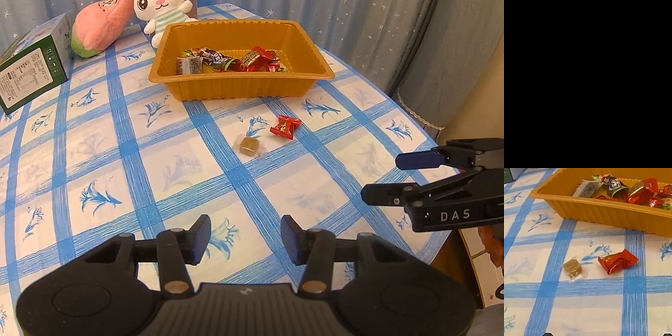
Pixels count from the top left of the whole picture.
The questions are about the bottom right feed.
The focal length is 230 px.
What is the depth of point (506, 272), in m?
0.340
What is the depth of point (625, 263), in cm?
29.5
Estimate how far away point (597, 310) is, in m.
0.267
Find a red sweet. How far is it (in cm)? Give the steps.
Location: (618, 261)
Edge pixels: (602, 267), (635, 256)
Span in pixels = √((635 - 602)² + (267 - 256)²) = 35 px
Physical span ≈ 4.8 cm
Distance = focal length × physical span / span in pixels = 230 × 4.8 / 35 = 31.5 cm
